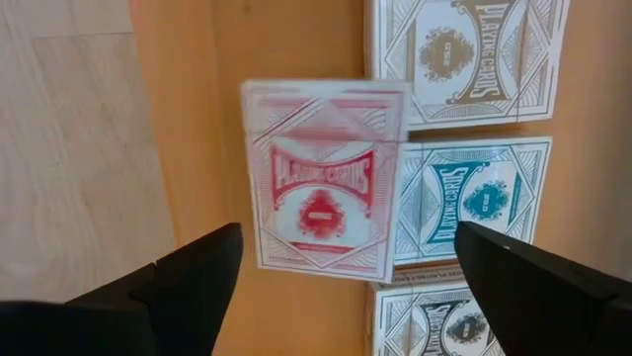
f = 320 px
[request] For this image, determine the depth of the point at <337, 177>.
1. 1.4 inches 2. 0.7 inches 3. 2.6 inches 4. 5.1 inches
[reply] 4
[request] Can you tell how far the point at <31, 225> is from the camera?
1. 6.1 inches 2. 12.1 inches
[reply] 1
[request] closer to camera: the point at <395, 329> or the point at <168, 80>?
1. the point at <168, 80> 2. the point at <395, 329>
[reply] 1
